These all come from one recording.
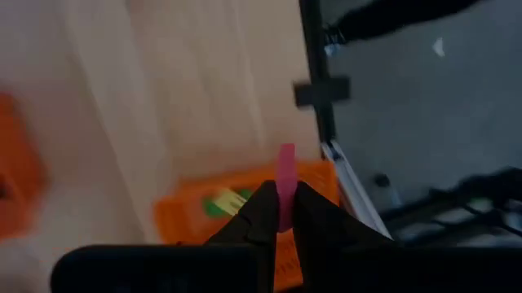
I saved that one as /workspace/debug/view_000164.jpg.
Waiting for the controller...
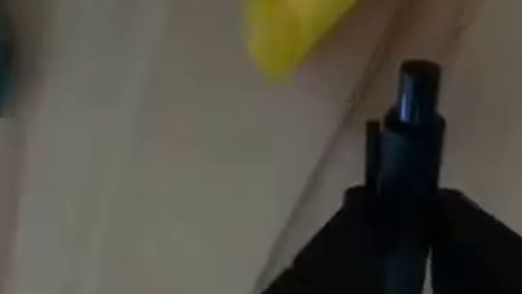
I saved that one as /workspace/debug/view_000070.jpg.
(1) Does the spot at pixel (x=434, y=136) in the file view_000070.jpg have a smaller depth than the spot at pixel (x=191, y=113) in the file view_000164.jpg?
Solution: yep
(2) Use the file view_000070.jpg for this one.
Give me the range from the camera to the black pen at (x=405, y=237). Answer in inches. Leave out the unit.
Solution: 3.9
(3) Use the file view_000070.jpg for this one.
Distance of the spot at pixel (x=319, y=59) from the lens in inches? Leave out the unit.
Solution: 4.3
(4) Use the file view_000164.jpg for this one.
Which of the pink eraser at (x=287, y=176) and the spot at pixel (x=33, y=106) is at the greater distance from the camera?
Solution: spot at pixel (x=33, y=106)
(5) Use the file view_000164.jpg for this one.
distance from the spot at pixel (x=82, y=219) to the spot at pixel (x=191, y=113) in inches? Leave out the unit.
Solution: 5.6
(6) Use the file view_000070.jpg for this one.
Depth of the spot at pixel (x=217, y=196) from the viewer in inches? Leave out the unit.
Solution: 5.0
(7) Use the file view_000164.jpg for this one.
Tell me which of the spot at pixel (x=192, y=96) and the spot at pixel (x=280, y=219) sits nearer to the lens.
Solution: spot at pixel (x=280, y=219)
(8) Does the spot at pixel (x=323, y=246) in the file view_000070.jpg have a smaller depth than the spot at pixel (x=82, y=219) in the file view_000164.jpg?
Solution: yep
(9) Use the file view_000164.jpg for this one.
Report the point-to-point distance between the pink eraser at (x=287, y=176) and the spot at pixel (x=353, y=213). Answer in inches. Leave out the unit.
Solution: 7.2
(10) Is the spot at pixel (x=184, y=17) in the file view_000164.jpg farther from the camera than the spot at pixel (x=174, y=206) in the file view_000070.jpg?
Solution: yep
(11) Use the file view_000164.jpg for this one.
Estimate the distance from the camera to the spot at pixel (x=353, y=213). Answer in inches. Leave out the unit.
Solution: 10.0
